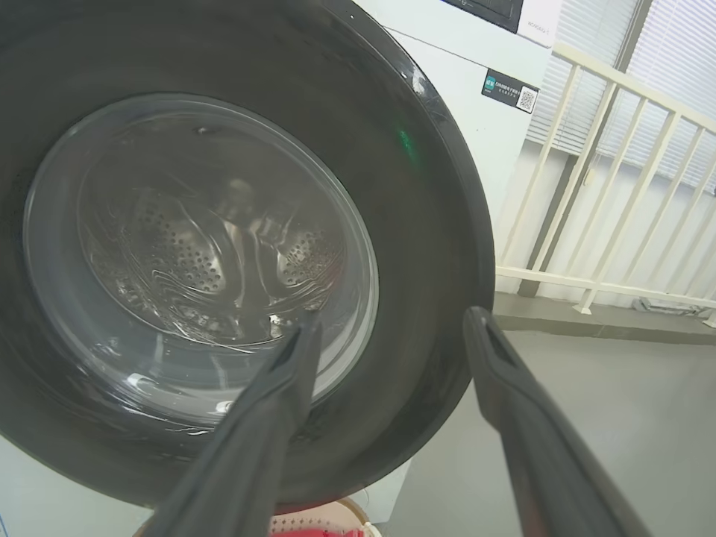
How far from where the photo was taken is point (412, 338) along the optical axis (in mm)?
329

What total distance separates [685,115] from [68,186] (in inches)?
88.80

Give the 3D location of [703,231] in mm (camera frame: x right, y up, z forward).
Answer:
(1983, 220, 1875)

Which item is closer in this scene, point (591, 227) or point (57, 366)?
point (57, 366)

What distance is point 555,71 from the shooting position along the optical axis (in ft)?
4.565

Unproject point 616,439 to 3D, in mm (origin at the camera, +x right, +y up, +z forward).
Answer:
(799, -531, 1014)

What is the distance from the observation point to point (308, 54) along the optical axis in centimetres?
25.3

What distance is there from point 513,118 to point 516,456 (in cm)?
41.9

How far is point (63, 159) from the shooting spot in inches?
13.05

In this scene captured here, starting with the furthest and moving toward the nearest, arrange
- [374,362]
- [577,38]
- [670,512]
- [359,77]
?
[577,38]
[670,512]
[374,362]
[359,77]

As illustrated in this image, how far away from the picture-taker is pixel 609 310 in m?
1.941

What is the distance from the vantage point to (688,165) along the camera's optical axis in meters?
1.696

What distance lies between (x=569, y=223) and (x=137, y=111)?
1.933 metres

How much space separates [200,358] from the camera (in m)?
0.456

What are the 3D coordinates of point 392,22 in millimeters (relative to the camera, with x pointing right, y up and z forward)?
(33, 229, 346)

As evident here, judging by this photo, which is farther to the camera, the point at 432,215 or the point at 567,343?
the point at 567,343

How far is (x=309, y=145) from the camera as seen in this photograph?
0.292m

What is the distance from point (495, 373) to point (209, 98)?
0.978 ft

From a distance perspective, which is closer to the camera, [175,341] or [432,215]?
[432,215]

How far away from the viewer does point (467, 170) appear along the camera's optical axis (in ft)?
0.870

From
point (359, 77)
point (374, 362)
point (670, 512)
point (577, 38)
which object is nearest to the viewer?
point (359, 77)

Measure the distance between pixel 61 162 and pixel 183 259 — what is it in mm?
137

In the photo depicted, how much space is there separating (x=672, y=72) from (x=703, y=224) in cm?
89.1
